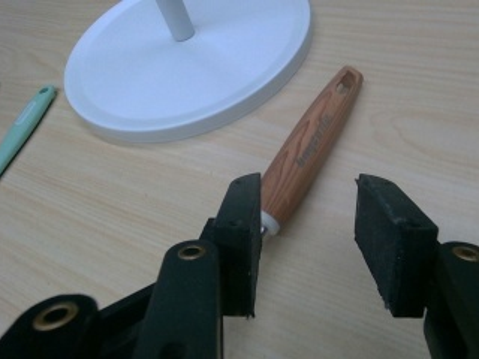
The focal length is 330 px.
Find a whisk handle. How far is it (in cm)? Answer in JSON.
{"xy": [316, 138], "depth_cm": 17.8}
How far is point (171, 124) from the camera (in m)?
0.213
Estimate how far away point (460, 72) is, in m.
0.209
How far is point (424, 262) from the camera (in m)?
0.073
